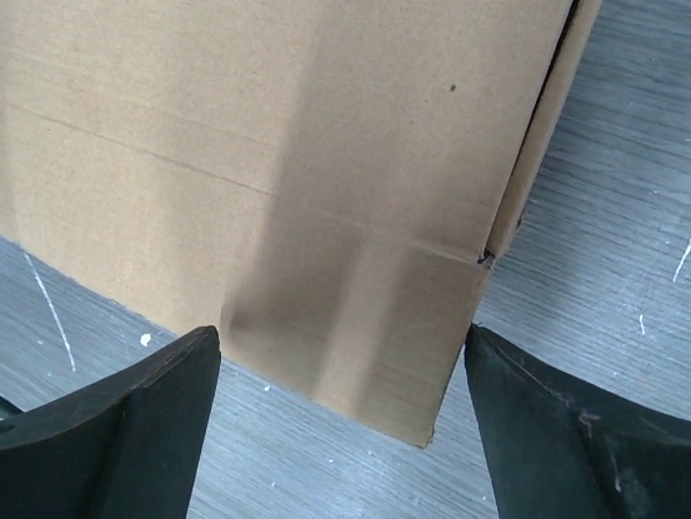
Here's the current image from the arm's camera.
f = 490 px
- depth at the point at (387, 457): 23.4 centimeters
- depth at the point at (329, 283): 13.8 centimeters
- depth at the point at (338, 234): 13.4 centimeters
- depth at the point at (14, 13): 16.5 centimeters
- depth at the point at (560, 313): 18.7 centimeters
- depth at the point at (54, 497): 6.6 centimeters
